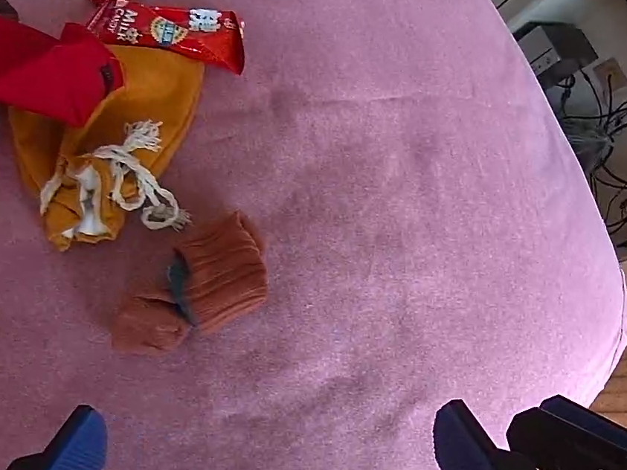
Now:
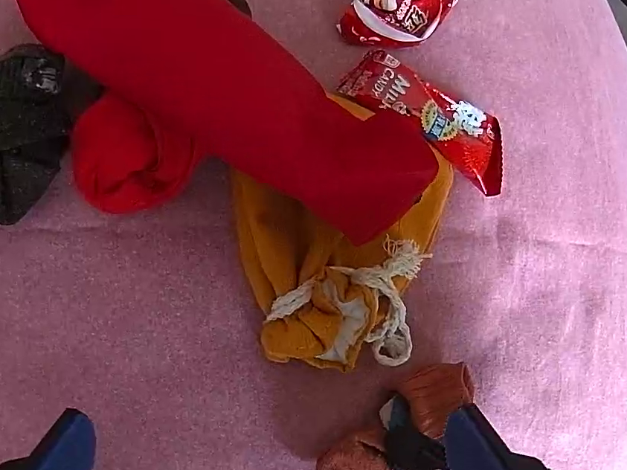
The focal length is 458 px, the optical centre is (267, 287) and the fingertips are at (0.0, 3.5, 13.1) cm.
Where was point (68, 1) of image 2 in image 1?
out of view
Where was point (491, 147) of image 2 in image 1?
[230, 35]
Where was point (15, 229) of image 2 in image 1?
out of view
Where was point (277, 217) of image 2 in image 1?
[36, 137]
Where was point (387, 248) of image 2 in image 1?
[126, 131]
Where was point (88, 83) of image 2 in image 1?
out of view
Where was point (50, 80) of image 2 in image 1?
out of view
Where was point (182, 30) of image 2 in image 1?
out of view
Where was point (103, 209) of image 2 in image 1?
out of view
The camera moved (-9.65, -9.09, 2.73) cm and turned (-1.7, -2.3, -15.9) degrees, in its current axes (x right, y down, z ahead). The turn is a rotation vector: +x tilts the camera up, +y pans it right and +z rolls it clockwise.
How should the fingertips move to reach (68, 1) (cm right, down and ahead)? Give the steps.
Match in image 1: out of view, so can't triangulate
Depth ≈ 13.6 cm
Right of the camera ≈ -7.5 cm
Down from the camera ≈ -10.8 cm
Offset = (right, down, depth) - fingertips = (-7.5, -10.8, 13.6) - (0.0, 3.5, 13.1) = (-7.5, -14.3, 0.5) cm
Between the fingers? no
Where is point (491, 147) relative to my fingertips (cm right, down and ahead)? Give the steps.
Match in image 1: (230, 35)
Lens distortion: too large to triangulate
Depth ≈ 23.5 cm
Right of the camera ≈ 13.0 cm
Down from the camera ≈ -8.1 cm
Offset = (right, down, depth) - fingertips = (13.0, -8.1, 23.5) - (0.0, 3.5, 13.1) = (13.0, -11.6, 10.4) cm
Between the fingers? no
